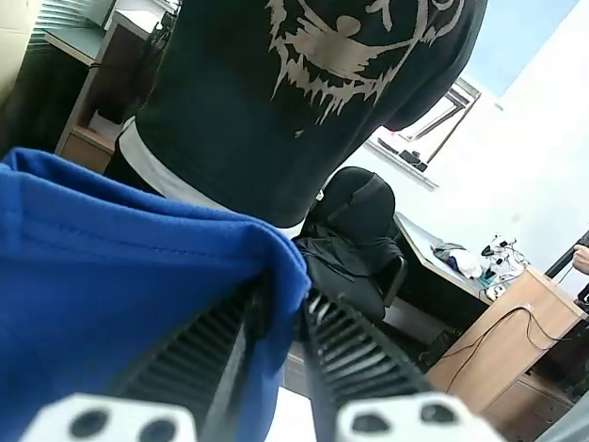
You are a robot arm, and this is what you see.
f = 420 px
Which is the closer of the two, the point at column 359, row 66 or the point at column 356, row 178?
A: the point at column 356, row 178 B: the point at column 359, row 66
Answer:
B
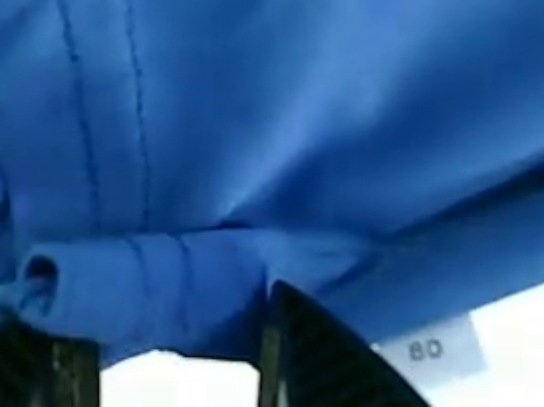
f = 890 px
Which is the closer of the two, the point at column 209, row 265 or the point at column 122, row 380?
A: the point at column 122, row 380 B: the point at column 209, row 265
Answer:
B
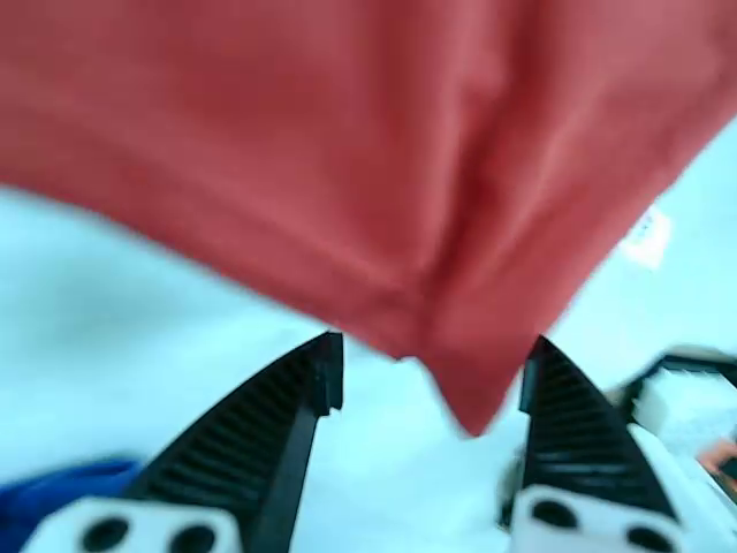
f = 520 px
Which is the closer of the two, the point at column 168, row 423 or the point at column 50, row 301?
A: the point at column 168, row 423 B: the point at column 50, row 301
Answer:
B
